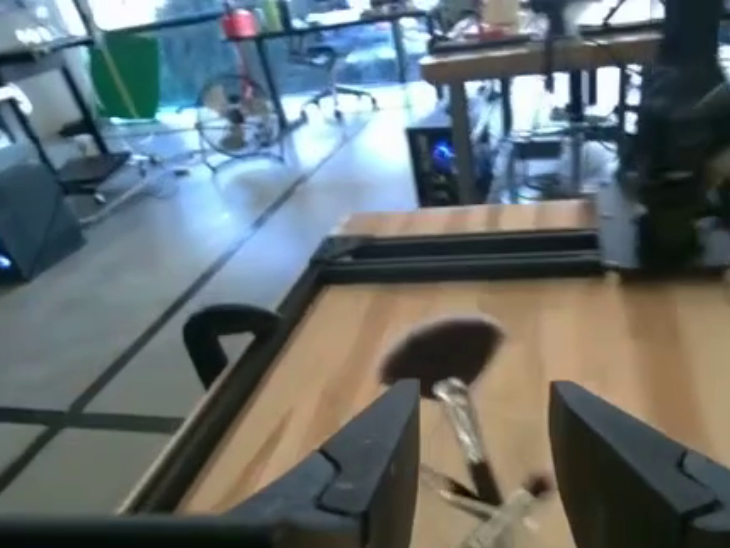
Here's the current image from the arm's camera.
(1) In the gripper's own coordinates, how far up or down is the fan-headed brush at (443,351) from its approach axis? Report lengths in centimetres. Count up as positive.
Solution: -6.7
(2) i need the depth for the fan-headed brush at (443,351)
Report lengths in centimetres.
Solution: 29.9
